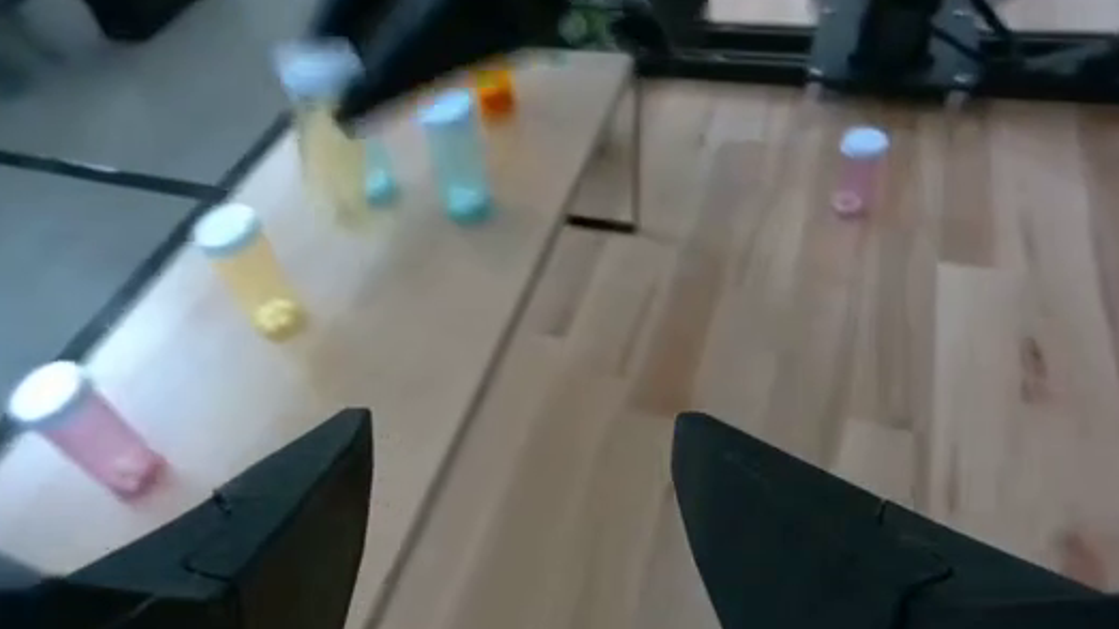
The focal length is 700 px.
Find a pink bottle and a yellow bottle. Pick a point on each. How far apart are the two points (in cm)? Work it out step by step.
Pink bottle: pixel (56, 405), depth: about 24.2 cm
Yellow bottle: pixel (227, 236), depth: about 29.0 cm
Difference across the image: about 7.9 cm
Depth difference = 29.0 - 24.2 = 4.8 cm
Total distance = sqrt(difference across the image^2 + depth difference^2) = sqrt(7.9^2 + 4.8^2) = 9.2 cm
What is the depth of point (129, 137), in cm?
246.7
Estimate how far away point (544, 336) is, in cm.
49.1
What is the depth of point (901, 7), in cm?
55.1
